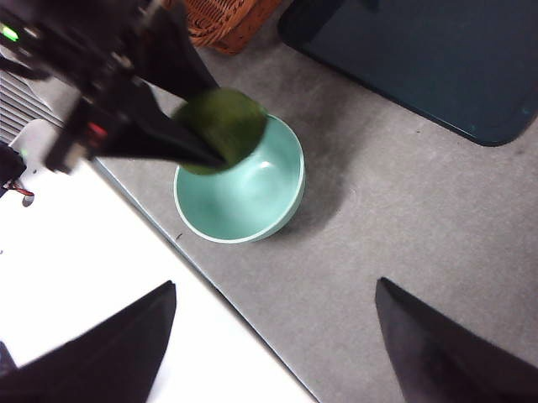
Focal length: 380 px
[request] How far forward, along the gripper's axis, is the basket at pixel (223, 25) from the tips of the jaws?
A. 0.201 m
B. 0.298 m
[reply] B
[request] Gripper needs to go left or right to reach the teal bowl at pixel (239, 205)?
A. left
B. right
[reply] A
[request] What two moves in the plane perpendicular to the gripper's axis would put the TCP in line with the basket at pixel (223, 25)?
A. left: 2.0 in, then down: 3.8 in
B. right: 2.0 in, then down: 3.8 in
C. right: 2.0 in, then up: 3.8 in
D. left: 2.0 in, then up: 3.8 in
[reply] D
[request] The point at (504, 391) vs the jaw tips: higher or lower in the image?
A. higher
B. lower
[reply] B
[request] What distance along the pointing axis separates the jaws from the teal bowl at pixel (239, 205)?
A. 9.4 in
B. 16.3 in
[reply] A
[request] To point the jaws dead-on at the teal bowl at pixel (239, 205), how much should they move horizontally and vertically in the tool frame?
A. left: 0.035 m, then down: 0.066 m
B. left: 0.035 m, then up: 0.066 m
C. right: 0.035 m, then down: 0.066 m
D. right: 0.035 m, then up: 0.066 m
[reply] A
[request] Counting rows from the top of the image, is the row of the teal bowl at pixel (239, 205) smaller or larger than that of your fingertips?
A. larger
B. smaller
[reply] B
